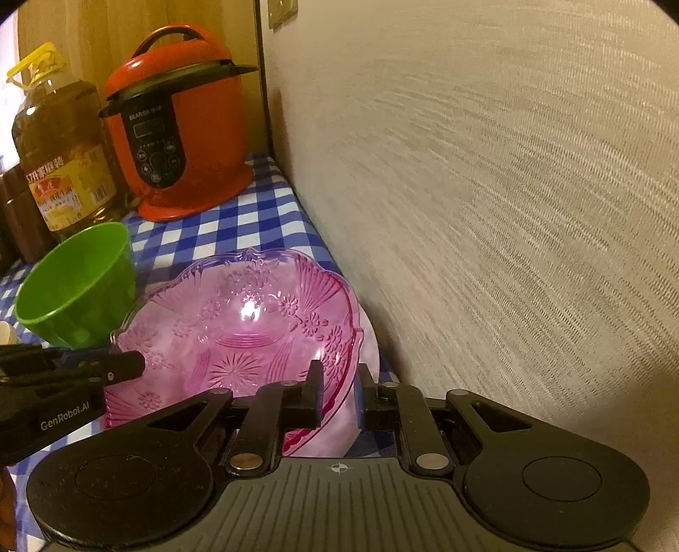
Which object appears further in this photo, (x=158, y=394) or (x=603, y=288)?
(x=158, y=394)

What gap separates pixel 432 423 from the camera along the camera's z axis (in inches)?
2.79

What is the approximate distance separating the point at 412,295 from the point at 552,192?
0.11m

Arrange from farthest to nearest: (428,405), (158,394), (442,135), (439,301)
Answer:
(158,394)
(439,301)
(442,135)
(428,405)

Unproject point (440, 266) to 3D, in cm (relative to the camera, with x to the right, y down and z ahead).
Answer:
(4.8, -1.3, 14.3)

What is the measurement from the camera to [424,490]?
0.05 meters

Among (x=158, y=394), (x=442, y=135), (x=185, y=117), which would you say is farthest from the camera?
(x=185, y=117)

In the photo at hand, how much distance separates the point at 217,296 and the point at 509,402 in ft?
0.73

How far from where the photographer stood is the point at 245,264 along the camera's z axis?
25.7 centimetres

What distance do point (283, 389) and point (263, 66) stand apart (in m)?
0.63

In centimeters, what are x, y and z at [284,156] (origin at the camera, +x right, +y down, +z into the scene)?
(-8.8, -23.1, 49.3)

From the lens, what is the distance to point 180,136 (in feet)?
1.09

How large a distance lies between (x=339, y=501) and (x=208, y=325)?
220 millimetres

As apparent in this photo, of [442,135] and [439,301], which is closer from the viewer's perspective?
[442,135]

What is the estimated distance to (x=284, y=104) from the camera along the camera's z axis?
39.7cm

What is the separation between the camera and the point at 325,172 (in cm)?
29.1

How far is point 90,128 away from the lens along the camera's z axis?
1.090 feet

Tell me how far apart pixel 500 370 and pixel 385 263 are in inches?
4.46

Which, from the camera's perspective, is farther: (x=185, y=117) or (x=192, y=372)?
(x=185, y=117)

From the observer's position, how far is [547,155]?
68 mm

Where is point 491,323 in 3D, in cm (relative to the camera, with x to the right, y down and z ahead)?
(6.1, 1.2, 11.5)

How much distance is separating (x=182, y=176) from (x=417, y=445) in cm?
42.6

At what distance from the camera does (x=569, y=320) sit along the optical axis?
76mm
